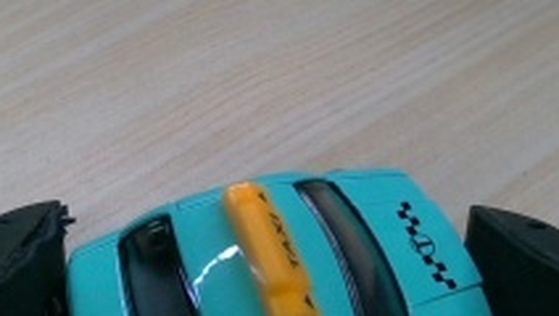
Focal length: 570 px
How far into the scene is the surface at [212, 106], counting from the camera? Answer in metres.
0.131 metres
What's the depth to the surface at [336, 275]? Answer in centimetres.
7.2 centimetres
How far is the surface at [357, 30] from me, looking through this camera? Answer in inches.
5.9 inches
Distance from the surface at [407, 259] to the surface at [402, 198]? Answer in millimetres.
10 millimetres
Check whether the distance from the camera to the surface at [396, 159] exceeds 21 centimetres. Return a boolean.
False
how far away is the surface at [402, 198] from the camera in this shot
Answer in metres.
0.086 metres
